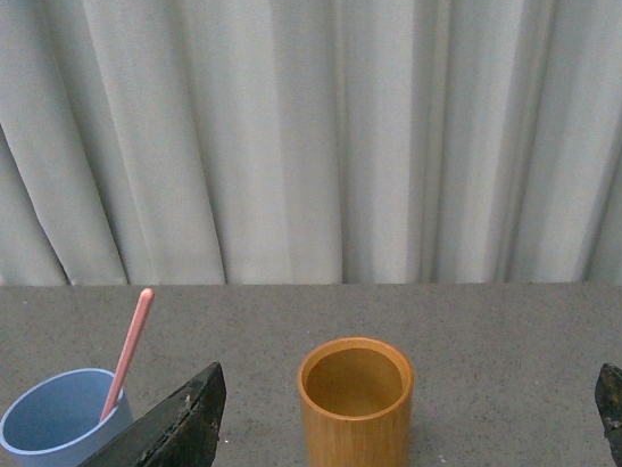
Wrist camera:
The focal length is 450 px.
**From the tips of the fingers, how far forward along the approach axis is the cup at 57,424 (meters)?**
0.166 m

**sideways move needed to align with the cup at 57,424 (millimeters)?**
247 mm to the left

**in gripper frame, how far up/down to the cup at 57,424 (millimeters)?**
206 mm down

